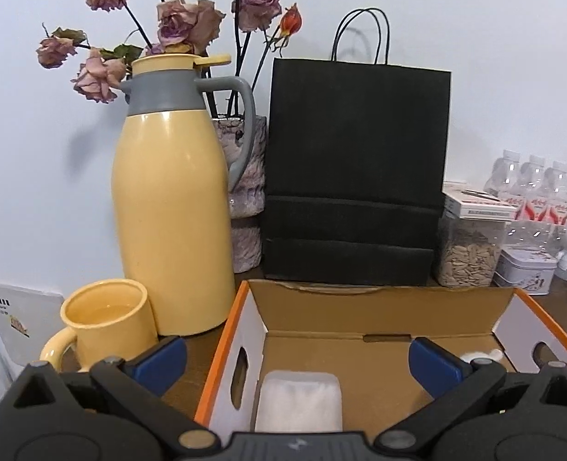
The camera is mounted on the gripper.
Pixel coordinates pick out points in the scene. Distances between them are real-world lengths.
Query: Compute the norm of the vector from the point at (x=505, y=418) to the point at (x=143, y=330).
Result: 31.7 cm.
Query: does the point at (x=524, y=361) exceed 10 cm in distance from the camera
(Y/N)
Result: Y.
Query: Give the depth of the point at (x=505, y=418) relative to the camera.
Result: 5.5 cm.
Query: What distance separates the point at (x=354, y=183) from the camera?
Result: 47.3 cm.
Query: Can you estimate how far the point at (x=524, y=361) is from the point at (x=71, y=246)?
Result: 87.3 cm.
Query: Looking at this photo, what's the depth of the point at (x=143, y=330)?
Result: 30.5 cm.
